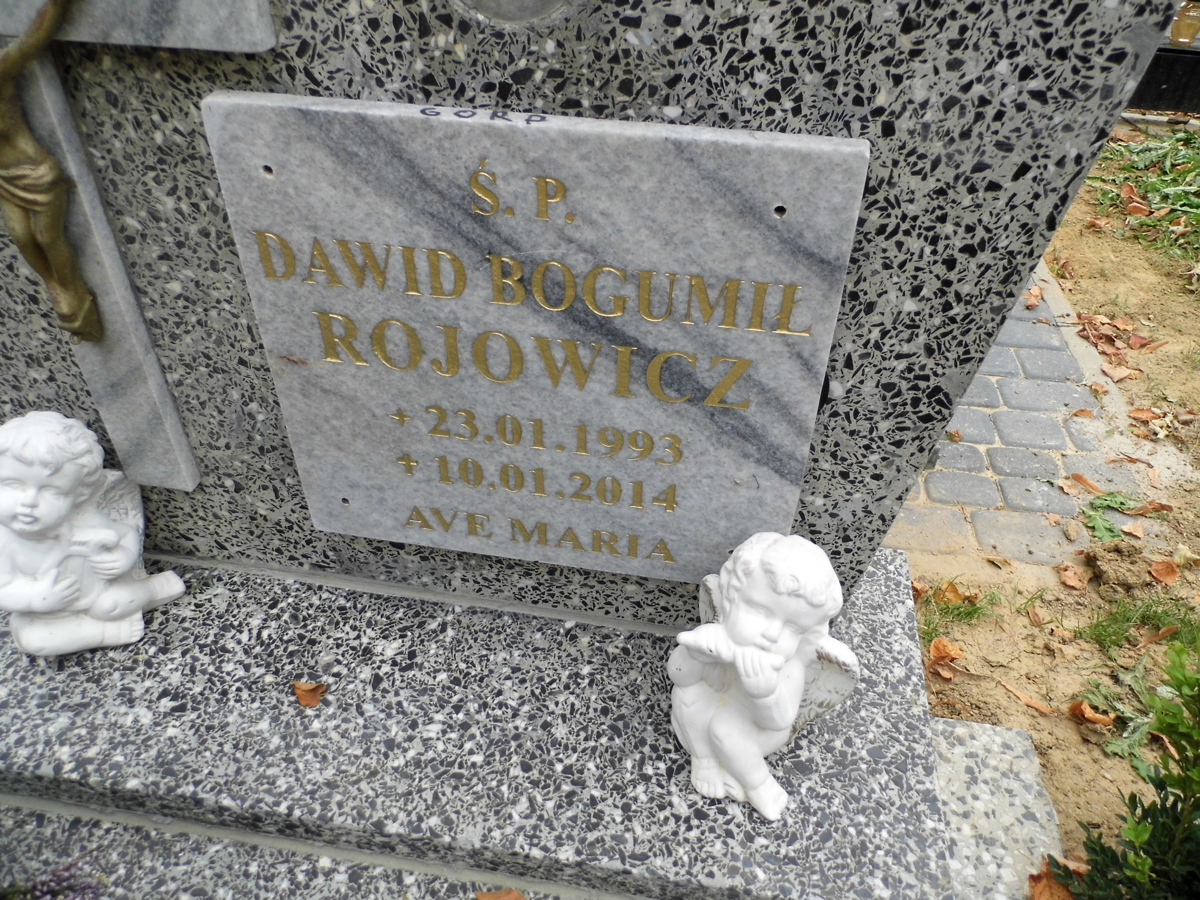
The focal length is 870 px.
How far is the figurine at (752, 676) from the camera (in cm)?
69.1
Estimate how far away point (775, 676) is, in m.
0.624
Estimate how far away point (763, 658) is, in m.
0.624
